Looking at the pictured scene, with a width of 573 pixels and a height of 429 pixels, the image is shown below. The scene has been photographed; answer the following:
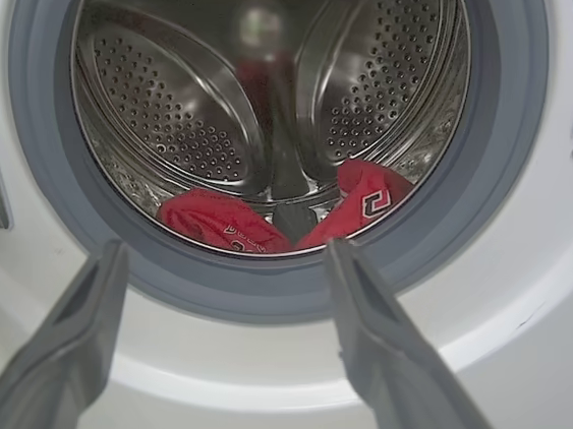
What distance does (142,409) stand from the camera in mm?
423

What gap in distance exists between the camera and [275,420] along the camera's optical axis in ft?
1.425

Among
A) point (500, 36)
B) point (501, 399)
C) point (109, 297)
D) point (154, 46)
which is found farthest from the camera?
point (154, 46)

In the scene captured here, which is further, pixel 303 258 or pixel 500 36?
pixel 303 258

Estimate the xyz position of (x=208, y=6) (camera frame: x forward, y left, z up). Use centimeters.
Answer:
(64.3, 10.2, 26.9)

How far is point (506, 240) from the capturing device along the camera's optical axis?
0.380 m

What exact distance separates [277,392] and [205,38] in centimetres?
46.6

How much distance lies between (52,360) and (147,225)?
0.377 meters

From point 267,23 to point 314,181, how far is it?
0.810 feet

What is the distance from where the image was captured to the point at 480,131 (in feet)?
1.179

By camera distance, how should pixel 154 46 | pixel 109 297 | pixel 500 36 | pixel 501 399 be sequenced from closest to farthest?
pixel 109 297 < pixel 500 36 < pixel 501 399 < pixel 154 46

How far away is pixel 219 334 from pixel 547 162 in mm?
274

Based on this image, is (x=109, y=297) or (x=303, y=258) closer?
(x=109, y=297)

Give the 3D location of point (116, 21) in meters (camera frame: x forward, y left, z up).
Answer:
(0.654, 0.228, 0.259)

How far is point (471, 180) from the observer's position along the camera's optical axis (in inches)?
14.08

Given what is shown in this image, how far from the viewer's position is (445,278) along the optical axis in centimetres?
39.5

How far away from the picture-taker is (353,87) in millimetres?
729

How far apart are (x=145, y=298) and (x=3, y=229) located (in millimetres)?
119

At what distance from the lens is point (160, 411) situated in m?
0.425

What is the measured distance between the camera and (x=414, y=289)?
0.395m

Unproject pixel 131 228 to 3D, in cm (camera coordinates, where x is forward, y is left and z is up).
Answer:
(39.8, 12.6, -1.1)

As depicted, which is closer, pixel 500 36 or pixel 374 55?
pixel 500 36

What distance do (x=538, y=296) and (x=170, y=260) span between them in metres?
0.284
